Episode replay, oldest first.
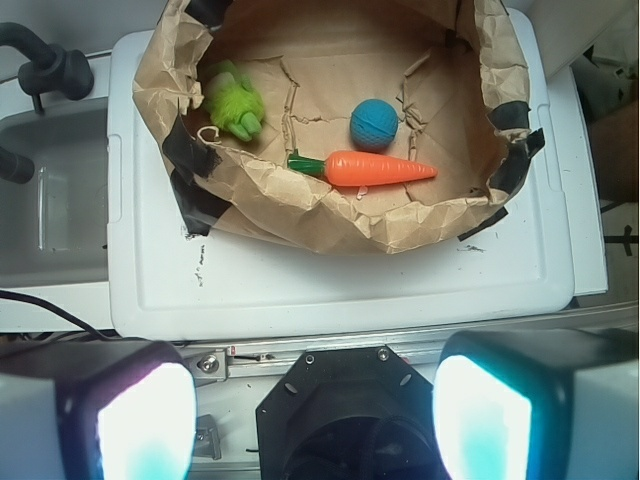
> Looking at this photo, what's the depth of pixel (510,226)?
11.2 in.
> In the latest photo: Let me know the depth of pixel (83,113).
12.1 in.
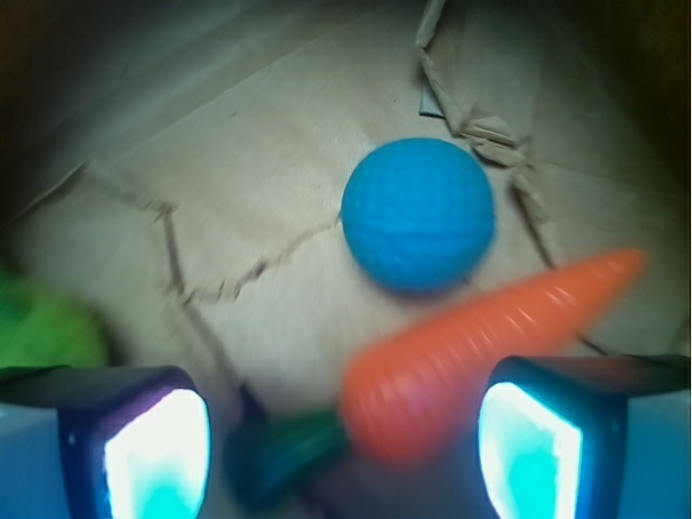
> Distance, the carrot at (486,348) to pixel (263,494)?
2.6 in.
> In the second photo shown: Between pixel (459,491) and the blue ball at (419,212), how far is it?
3.2 in.
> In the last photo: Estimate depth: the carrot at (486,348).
3.5 in.
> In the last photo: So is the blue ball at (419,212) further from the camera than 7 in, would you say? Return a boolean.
False
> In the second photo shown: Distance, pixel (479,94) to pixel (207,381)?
5.1 in.
